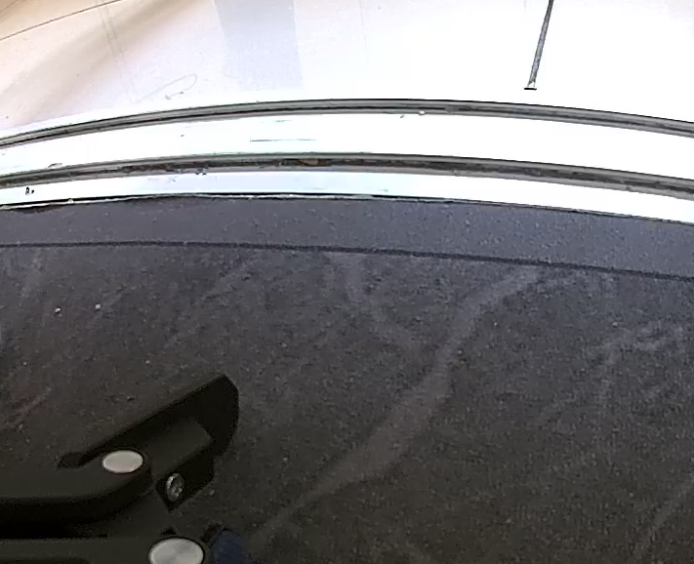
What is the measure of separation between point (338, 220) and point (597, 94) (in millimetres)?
118

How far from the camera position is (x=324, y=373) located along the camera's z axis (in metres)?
0.14

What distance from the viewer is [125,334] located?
165 mm

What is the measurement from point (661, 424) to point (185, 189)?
0.560 feet

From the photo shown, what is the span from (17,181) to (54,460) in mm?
170

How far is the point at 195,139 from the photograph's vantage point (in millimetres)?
235

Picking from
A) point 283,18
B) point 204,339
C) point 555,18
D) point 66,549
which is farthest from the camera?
point 283,18

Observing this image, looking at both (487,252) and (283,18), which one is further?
(283,18)

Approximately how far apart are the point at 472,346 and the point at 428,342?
11mm

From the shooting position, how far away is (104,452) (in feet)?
0.33

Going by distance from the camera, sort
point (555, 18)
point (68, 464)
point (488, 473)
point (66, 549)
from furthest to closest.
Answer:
point (555, 18) → point (488, 473) → point (68, 464) → point (66, 549)

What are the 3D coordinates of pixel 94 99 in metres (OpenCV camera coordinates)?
(-0.145, -0.103, 0.304)

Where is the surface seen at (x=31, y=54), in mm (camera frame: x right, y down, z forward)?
(-271, -192, 425)

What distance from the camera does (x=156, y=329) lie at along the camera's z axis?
0.16 metres

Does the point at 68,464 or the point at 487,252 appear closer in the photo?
the point at 68,464

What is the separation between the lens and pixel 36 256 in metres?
0.20

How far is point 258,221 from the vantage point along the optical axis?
186 millimetres

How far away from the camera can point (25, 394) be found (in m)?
0.16

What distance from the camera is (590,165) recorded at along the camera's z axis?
0.569 feet

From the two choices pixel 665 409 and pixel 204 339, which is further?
pixel 204 339

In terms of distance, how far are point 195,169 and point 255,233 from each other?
0.06 m

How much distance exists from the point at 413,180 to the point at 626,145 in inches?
2.85

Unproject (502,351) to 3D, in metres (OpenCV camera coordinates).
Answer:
(0.036, 0.016, 0.135)
